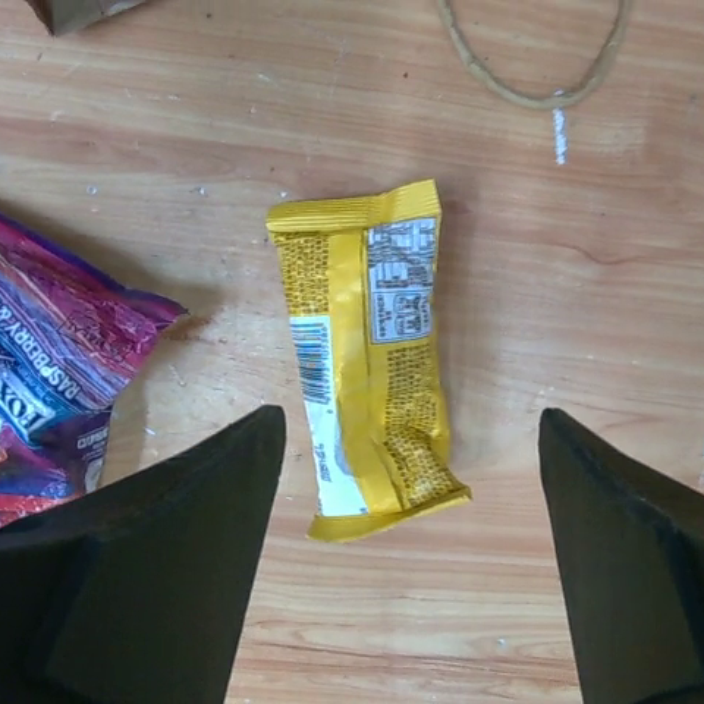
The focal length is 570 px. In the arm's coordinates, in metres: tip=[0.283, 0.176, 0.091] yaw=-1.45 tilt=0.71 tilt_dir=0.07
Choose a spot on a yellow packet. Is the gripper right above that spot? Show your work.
Yellow packet: at (355, 255)
Going straight down, the gripper lands at: (408, 379)
Error right in the image ≈ -0.018 m
Error up in the image ≈ 0.043 m
Image right, in the arm's axes = (cos(yaw), sin(yaw)) = (cos(-1.45), sin(-1.45)) = (0.121, -0.993)
Image up, in the arm's axes = (-sin(yaw), cos(yaw)) = (0.993, 0.121)
Move = error right · image right + error up · image up = -0.018 · (0.121, -0.993) + 0.043 · (0.993, 0.121) = (0.041, 0.023) m
Goal = tip + move = (0.283, 0.176) + (0.041, 0.023) = (0.324, 0.199) m
Length of the move = √(0.041² + 0.023²) = 0.047 m
Lined up (within 0.02 m)? 0.047 ≥ 0.02, so no
